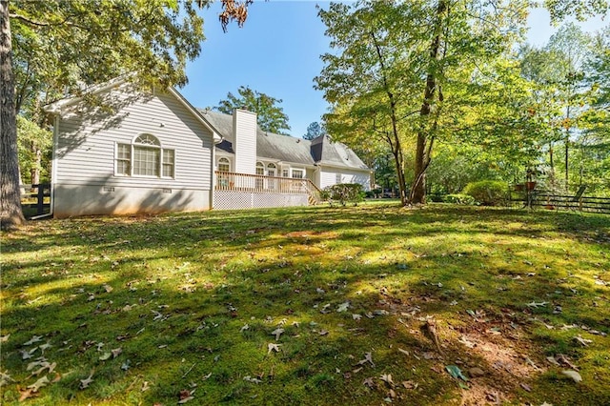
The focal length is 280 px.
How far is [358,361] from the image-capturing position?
2463 millimetres

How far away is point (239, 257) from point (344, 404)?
361 cm

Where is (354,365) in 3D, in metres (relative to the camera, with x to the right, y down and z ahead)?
(0.42, 1.39, 2.42)

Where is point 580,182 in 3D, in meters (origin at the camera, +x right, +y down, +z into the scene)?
(18.43, -1.37, 18.89)

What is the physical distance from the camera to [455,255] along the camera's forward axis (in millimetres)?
5188

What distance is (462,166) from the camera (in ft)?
74.0

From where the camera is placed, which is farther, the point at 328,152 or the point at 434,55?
the point at 328,152

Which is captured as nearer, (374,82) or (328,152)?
(374,82)

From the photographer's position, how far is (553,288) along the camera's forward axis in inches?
154

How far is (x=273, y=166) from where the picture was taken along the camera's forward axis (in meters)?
22.3

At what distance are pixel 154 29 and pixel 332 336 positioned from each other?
38.1 feet

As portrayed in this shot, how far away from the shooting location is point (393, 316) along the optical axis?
3.18 metres

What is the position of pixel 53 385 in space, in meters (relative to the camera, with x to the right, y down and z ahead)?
(-2.00, 1.45, 2.25)

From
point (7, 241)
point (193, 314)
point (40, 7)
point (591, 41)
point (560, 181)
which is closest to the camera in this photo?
point (193, 314)

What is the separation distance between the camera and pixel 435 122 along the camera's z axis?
9414 millimetres

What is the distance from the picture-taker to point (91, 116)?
11117 millimetres

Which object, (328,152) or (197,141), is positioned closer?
(197,141)

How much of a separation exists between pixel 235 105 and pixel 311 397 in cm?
4079

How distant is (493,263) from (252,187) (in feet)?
43.0

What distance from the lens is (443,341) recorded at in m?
2.76

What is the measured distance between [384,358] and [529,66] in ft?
98.5

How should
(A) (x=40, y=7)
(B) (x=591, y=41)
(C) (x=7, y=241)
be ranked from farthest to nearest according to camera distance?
(B) (x=591, y=41), (A) (x=40, y=7), (C) (x=7, y=241)

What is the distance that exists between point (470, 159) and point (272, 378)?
12.0m
